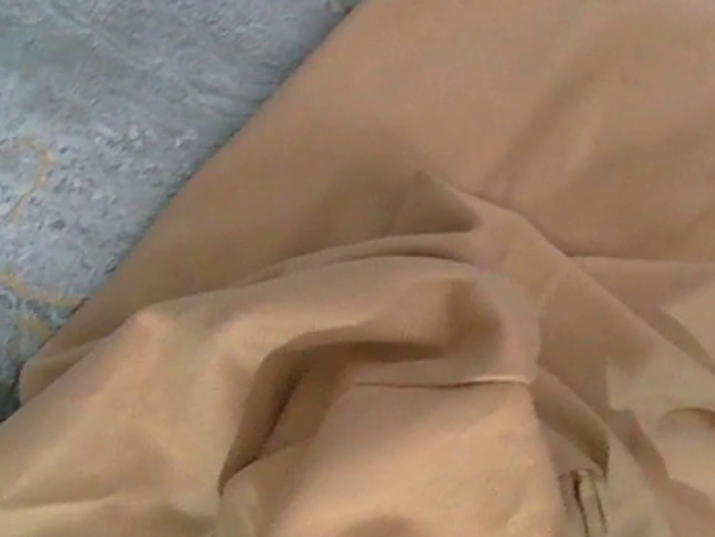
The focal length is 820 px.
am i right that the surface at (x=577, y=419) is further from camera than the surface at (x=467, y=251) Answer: yes
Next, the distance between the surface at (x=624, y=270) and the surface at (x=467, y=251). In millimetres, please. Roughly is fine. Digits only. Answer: 75
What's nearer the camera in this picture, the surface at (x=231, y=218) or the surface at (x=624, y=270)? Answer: surface at (x=231, y=218)
